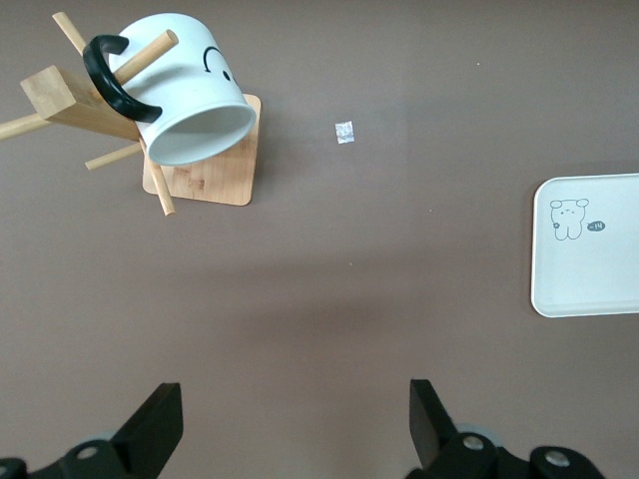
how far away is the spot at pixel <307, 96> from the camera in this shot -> 56.2 cm
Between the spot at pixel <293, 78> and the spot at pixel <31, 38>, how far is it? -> 37.5 cm
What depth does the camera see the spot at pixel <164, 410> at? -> 13.4 cm
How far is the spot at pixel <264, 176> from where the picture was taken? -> 57.9 cm
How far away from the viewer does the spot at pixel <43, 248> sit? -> 59.2 cm
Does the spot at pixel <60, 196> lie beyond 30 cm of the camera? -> yes
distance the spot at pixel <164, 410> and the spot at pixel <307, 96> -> 50.8 cm
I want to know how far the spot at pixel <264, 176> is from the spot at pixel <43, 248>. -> 36.1 cm
